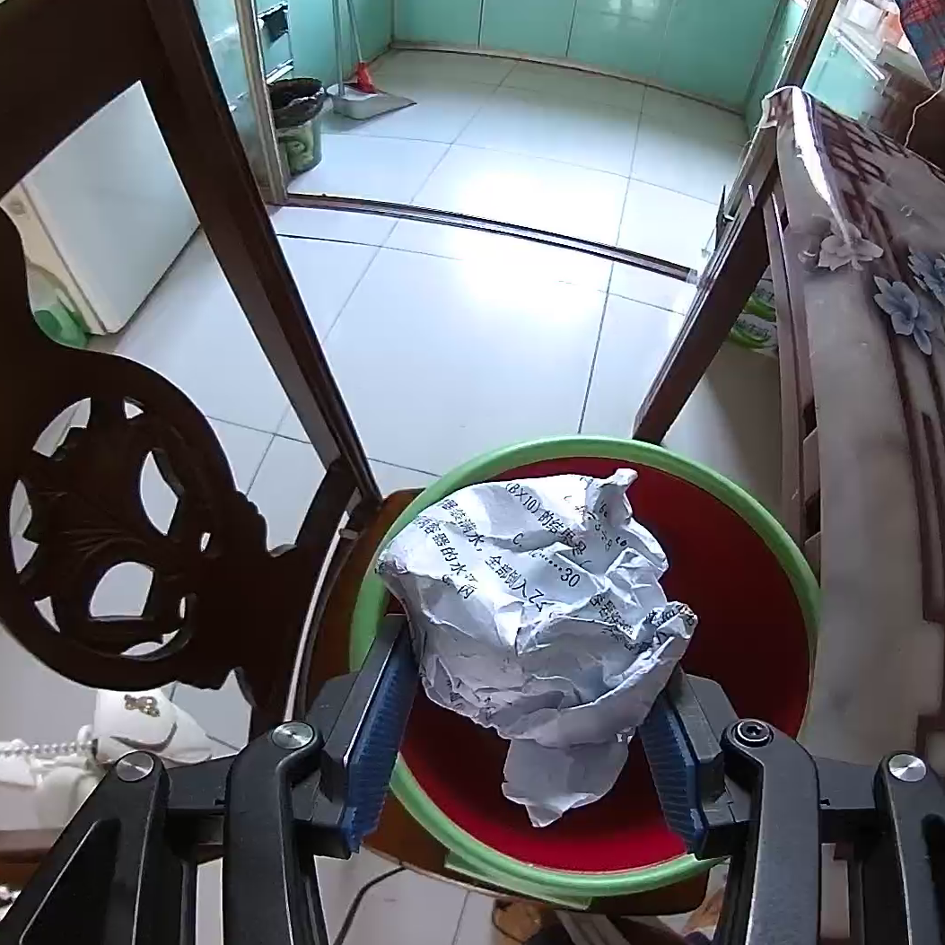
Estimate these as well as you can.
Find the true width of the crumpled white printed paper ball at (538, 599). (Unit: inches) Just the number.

1.9

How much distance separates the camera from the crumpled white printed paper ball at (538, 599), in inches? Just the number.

3.7

